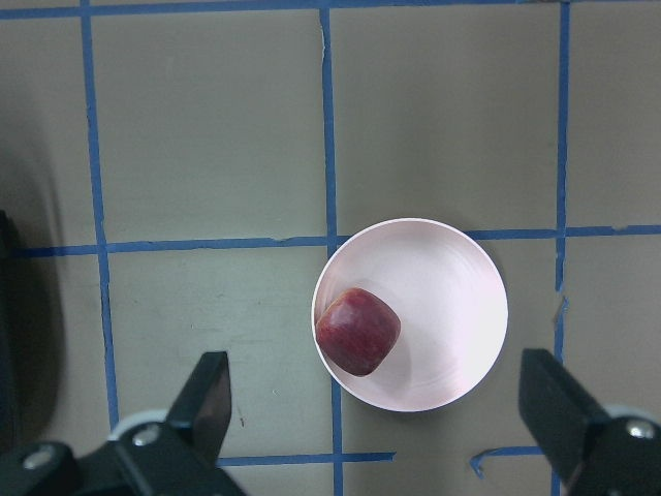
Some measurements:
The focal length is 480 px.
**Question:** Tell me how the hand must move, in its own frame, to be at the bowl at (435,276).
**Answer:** 81 mm right, 64 mm down and 340 mm forward

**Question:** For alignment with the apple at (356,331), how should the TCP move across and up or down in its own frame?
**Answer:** 1 mm left and 93 mm down

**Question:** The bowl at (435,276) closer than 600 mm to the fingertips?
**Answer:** yes

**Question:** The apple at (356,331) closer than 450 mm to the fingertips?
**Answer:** yes

